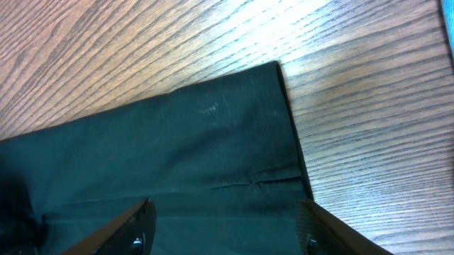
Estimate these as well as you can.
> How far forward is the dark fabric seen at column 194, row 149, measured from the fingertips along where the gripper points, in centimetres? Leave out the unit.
12.0
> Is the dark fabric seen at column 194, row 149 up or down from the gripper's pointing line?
down
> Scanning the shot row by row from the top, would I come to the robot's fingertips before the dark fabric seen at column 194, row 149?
no
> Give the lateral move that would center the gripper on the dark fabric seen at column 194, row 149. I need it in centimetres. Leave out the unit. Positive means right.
-3.0
